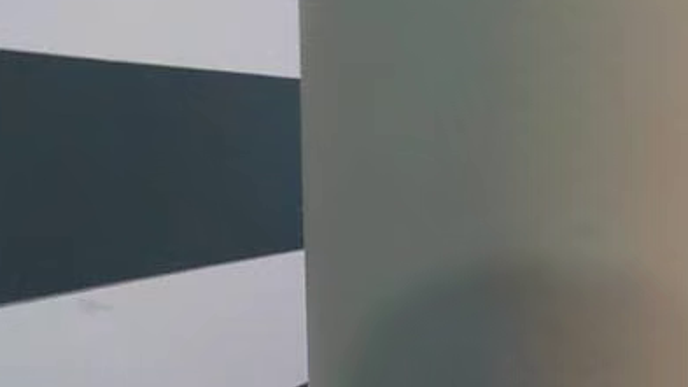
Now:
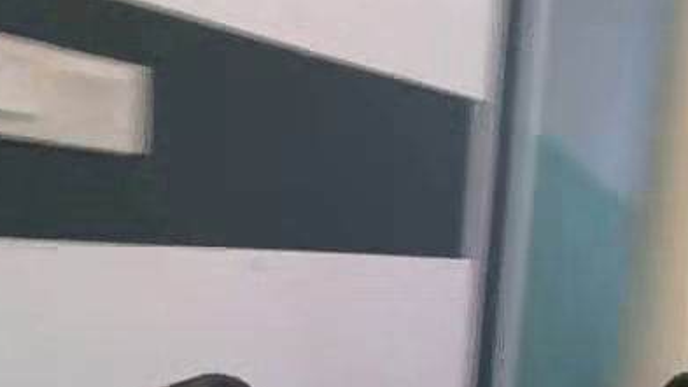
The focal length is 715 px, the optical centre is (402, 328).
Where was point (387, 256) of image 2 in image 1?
[234, 262]
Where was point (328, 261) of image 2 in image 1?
[169, 283]
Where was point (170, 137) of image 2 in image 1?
out of view
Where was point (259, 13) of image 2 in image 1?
[30, 23]
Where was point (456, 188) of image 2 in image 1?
[294, 175]
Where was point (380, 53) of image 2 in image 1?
[184, 44]
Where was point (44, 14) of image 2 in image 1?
out of view
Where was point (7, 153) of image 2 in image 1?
out of view
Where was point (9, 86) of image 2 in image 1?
out of view
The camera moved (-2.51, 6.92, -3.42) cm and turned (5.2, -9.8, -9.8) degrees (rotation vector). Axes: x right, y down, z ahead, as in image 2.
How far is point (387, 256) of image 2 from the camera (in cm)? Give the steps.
Same point in image 1: (234, 262)
Lens distortion: small
Without the rotation = (234, 262) rotated by (-5.2, 9.8, 9.8) degrees = (367, 311)
Parallax in y = 311 − 256 = 55 px
Pixels from centre = 311 − 328 = -17 px
Depth = (focal length × move down − pixels from centre × move ahead) ÷ parallax = (715 × 6.92 − (-17) × (-3.42)) ÷ 55 = (4947.8 − 58.14) ÷ 55 = 4889.66 ÷ 55 = 88.9 cm
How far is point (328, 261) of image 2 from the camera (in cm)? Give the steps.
Same point in image 1: (169, 283)
Lens distortion: small
Without the rotation = (169, 283) rotated by (-5.2, 9.8, 9.8) degrees = (303, 321)
Parallax in y = 321 − 261 = 60 px
Pixels from centre = 321 − 328 = -7 px
Depth = (focal length × move down − pixels from centre × move ahead) ÷ parallax = (715 × 6.92 − (-7) × (-3.42)) ÷ 60 = (4947.8 − 23.94) ÷ 60 = 4923.86 ÷ 60 = 82.1 cm
